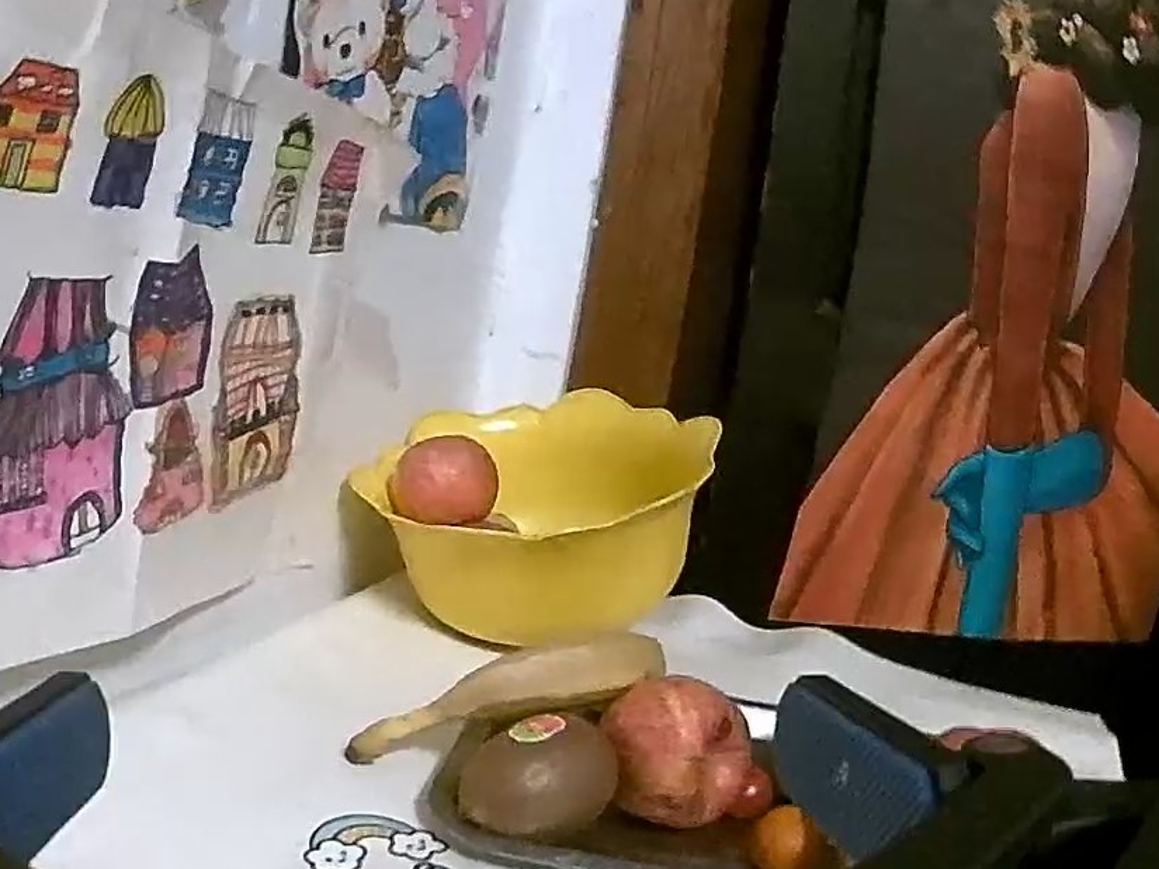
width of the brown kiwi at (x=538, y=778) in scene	0.06 metres
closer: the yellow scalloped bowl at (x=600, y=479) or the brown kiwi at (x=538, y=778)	the brown kiwi
